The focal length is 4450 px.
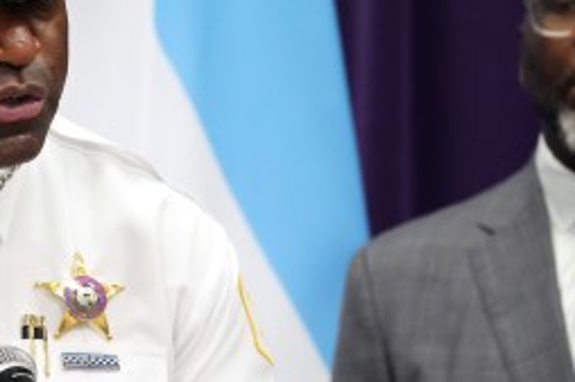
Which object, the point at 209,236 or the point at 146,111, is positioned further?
the point at 146,111

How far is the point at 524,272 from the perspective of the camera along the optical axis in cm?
633

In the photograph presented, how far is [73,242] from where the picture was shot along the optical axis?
4.77 metres

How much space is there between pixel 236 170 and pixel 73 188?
190cm

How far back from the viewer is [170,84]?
6.74m

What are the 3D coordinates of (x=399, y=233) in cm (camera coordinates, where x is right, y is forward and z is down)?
(16, 655, 6)

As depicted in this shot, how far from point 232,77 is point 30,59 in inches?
92.5

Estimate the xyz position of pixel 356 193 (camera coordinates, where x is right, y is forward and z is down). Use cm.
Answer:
(11, 684, 0)

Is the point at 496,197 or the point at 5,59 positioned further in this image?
the point at 496,197

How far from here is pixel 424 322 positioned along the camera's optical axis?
6.32 metres

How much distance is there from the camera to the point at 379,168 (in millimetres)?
7227

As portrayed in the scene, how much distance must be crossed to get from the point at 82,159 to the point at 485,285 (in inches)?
57.6

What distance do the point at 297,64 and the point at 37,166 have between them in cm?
200

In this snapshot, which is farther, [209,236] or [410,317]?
[410,317]

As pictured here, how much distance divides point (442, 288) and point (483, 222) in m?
0.15

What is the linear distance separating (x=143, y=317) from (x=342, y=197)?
2101 mm

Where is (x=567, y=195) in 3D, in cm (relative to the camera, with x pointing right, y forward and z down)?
(40, 644, 1)

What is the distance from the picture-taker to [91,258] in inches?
187

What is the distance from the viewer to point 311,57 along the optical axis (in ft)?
22.5

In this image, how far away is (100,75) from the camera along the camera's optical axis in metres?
6.77

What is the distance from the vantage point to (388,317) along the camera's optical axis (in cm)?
635
